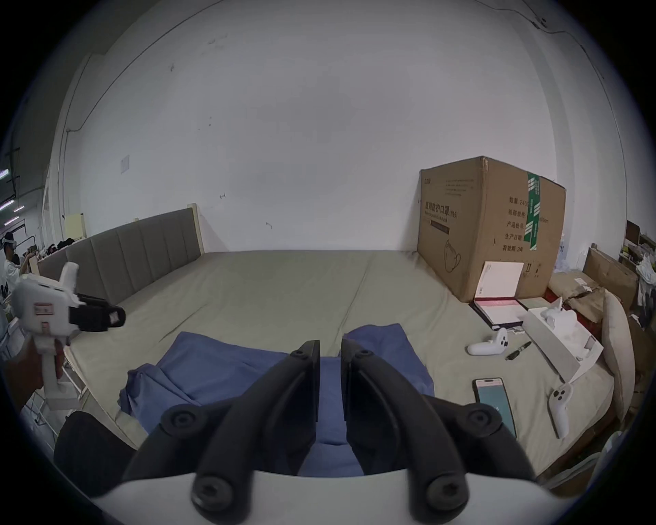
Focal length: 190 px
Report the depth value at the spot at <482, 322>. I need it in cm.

45.0 cm.

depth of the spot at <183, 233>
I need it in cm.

105.3 cm.

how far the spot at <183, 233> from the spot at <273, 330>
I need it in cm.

105.8 cm.

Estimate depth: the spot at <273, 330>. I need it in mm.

494 mm.

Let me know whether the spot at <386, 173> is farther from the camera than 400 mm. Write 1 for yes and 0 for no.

1

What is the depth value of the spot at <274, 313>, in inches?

22.4 in.

